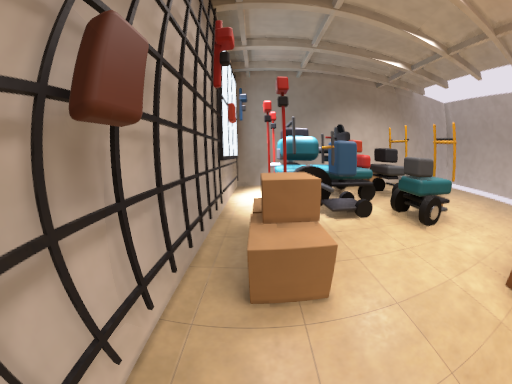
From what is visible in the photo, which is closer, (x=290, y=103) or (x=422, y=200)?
(x=422, y=200)

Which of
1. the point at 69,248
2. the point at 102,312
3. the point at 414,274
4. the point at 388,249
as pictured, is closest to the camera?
the point at 69,248

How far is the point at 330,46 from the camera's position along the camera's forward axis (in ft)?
9.740

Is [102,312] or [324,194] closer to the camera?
[102,312]

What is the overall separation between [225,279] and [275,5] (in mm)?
3306

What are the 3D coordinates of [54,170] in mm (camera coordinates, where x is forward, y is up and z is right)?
(331, 61, -574)

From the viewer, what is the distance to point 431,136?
16.097ft

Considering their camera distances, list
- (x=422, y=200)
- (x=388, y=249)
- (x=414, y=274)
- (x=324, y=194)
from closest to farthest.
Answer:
1. (x=414, y=274)
2. (x=388, y=249)
3. (x=422, y=200)
4. (x=324, y=194)

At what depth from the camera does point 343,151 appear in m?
2.316

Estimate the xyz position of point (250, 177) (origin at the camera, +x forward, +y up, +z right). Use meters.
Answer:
(5.274, 0.397, -0.151)

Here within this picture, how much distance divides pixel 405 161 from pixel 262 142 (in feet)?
11.992

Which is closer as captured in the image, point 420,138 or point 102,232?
point 102,232

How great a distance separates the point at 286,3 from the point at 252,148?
12.181 feet

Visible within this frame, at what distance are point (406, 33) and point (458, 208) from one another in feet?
10.748

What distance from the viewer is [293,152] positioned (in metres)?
3.015

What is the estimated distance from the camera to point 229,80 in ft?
10.528

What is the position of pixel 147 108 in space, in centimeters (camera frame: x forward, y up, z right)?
(85.1, 44.5, -57.9)

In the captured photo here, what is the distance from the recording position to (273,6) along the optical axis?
181.7cm

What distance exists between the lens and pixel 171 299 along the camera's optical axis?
1008 mm

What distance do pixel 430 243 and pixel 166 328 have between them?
7.771ft

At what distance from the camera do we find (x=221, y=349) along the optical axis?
0.677 m

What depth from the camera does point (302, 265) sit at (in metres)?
0.952

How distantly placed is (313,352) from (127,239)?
91.8 cm
